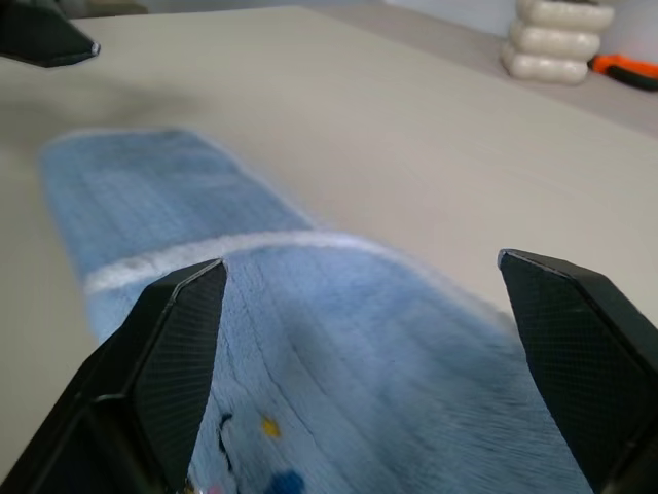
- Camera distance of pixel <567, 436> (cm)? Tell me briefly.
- Looks like 7.4 cm.
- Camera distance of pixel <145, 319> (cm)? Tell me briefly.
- Looks like 6.8 cm.
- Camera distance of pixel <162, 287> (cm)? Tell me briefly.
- Looks like 7.6 cm.
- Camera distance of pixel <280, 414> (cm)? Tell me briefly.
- Looks like 12.8 cm.
